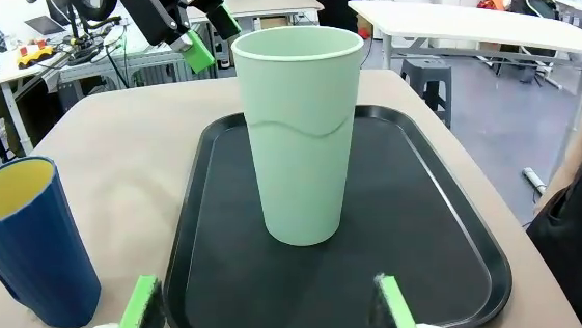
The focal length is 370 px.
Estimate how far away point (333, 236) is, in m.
0.310
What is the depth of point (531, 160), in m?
1.903
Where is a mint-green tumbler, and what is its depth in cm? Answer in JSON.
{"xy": [301, 141], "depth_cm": 24.7}
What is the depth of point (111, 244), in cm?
32.3
